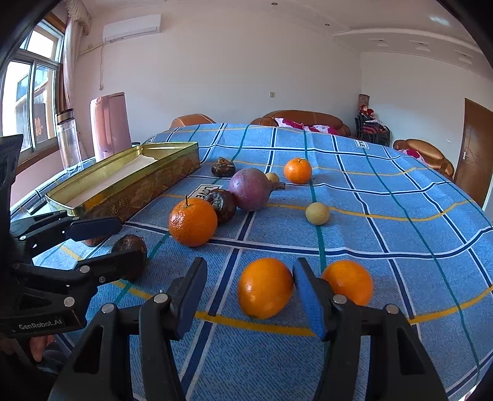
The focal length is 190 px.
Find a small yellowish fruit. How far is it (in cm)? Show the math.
Position in the image: (317, 213)
Edge pixels: (306, 208), (328, 219)
Span in pixels = √((328 − 306)² + (219 − 208)²) = 25 px
Physical span ≈ 2.7 cm
Distance from the camera = focal length × physical span ÷ span in pixels = 190 × 2.7 ÷ 25 = 20.5 cm
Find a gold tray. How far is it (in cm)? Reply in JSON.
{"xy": [124, 198], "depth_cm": 20.4}
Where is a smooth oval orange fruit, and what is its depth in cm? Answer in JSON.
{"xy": [264, 290], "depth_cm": 10.0}
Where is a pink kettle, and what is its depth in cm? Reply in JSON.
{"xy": [108, 110], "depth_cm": 36.8}
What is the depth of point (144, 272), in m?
0.142
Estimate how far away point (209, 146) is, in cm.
44.3
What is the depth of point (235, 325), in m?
0.110
